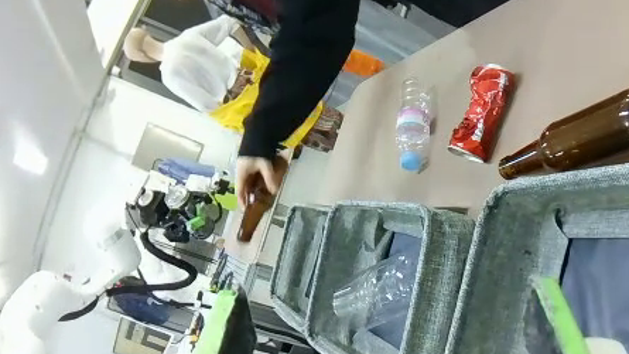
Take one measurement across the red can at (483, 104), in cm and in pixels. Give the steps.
Real size ≈ 12.7 cm
Edge pixels: (466, 158), (497, 65)
Size in pixels = √((497 - 466)² + (158 - 65)²) = 98 px
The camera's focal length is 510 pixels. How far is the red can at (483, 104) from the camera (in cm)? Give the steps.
Depth = focal length × real size / size in pixels = 510 × 12.7 / 98 = 66.1 cm
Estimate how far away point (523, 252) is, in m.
0.483
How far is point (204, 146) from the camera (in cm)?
572.9
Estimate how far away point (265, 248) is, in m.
2.509
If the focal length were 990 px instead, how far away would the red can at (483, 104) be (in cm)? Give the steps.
Depth = focal length × real size / size in pixels = 990 × 12.7 / 98 = 128.3 cm
